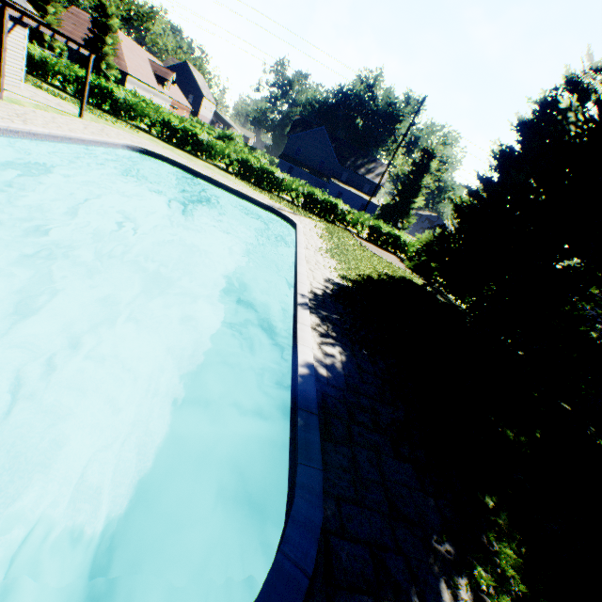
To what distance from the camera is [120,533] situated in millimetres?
3807

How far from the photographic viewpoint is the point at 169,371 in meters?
6.71

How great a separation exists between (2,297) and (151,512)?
5.72 m

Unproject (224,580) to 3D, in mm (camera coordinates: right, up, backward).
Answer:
(-981, -3581, -3852)

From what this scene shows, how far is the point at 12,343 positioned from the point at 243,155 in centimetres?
2259

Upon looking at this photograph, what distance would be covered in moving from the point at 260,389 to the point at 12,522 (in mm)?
4682

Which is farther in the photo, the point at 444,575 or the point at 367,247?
the point at 367,247

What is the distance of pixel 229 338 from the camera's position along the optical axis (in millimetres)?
9039

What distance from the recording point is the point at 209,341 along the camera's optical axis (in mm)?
8391

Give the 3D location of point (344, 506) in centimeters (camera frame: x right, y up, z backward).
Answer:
(46, -216, -316)

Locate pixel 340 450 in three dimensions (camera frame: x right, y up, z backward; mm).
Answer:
(509, -1897, -3830)

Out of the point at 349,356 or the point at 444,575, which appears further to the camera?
the point at 349,356

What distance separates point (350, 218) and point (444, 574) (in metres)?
26.0

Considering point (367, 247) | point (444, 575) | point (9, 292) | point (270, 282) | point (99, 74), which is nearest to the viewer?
point (444, 575)

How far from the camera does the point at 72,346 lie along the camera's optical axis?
20.0 ft

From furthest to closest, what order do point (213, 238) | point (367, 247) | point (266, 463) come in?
point (367, 247), point (213, 238), point (266, 463)

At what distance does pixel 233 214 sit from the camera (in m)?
19.1

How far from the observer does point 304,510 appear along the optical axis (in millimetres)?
2889

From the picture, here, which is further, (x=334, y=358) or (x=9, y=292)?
(x=9, y=292)

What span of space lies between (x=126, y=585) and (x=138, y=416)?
246cm

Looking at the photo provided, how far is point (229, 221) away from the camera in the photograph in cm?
1927

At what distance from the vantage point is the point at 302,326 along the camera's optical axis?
6262mm

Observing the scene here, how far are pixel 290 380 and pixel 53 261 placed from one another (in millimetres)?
7932
